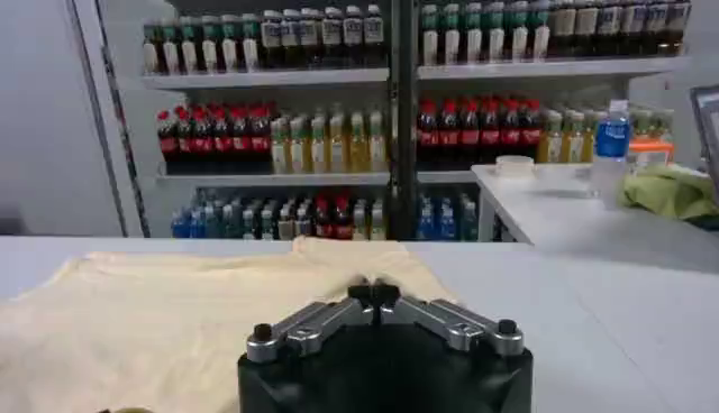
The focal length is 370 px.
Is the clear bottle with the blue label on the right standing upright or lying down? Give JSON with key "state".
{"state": "upright"}
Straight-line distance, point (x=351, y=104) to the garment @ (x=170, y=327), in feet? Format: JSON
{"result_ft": 4.4}
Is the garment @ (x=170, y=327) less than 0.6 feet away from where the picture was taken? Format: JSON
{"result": false}
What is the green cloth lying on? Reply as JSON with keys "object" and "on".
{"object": "green cloth", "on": "white table"}
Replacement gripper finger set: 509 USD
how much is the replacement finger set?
509 USD
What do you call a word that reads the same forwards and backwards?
It's called a palindrome.
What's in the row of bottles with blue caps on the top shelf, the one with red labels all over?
Top-shelf bottles don't have blue caps; they're mostly green, white or black.
